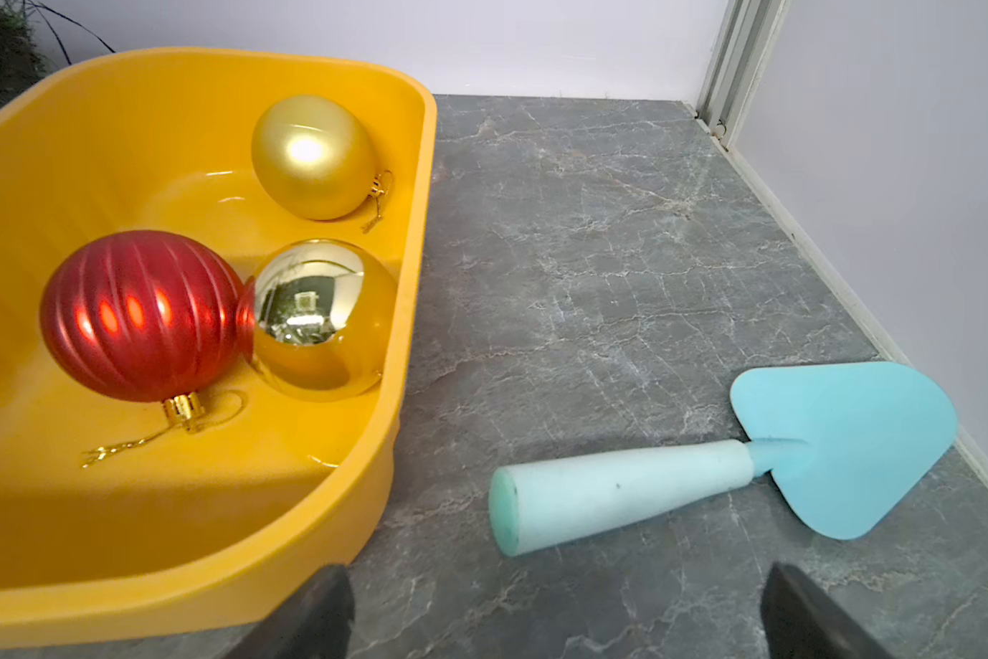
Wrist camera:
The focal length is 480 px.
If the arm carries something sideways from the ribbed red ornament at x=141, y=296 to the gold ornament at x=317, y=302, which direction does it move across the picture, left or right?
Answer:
right
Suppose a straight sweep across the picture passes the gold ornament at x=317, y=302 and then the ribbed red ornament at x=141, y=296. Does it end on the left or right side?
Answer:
left
